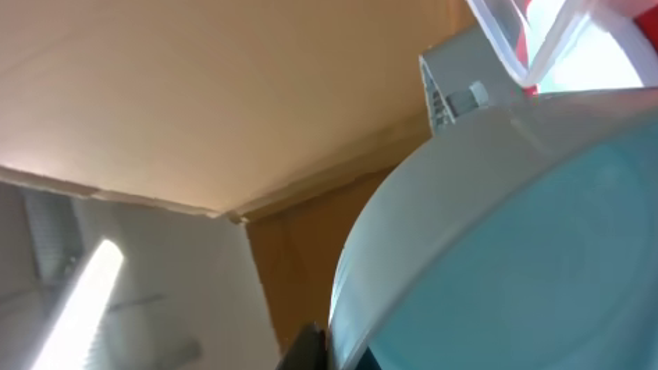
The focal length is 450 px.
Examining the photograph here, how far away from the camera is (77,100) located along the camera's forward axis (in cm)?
60.5

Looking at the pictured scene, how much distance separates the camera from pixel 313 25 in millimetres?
634

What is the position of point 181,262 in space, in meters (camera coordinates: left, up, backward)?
(1.039, -0.543, -3.186)

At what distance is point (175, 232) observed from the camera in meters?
3.20

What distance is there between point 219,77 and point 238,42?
2.90 inches

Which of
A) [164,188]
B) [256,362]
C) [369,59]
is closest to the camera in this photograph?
[369,59]

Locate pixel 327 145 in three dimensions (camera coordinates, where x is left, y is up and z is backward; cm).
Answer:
(0.3, 8.6, -98.0)

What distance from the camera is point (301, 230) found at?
3.966ft

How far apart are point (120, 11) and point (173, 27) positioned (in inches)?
2.49

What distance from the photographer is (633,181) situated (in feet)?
0.43

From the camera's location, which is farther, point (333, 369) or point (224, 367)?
point (224, 367)

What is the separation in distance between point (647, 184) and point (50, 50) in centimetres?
59.1

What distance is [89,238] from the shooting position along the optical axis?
2.65 metres

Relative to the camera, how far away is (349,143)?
1009 mm

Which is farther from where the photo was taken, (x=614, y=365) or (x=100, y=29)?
(x=100, y=29)

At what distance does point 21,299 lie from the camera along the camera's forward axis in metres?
2.27

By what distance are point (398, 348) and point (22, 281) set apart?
2710 mm

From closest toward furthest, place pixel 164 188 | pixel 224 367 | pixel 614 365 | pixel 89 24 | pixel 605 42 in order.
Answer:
pixel 614 365, pixel 605 42, pixel 89 24, pixel 164 188, pixel 224 367

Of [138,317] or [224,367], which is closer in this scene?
[138,317]

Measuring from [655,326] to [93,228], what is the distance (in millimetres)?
2973

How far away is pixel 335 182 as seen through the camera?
3.763ft

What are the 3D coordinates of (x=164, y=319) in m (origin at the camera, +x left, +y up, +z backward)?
(1.071, -0.875, -2.951)

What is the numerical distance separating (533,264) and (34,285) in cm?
276.1
